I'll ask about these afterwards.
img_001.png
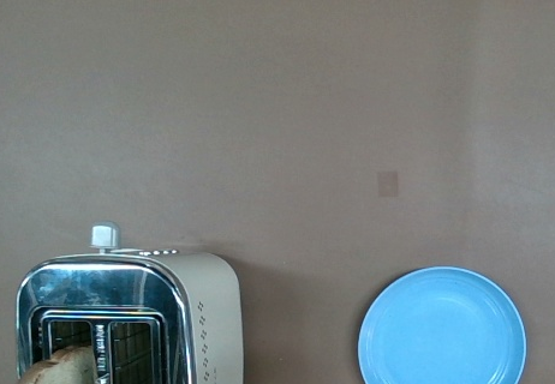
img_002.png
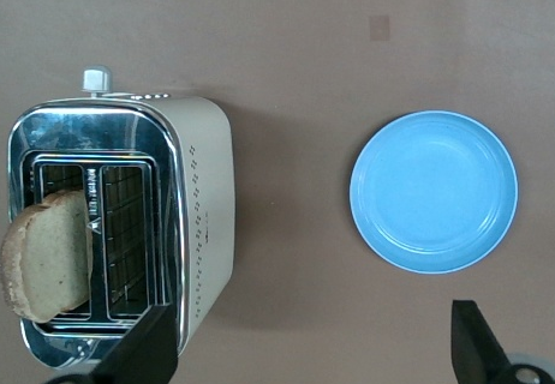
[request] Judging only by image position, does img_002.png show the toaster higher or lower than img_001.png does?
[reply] Higher
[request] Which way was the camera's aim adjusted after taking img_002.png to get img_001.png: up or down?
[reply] Up
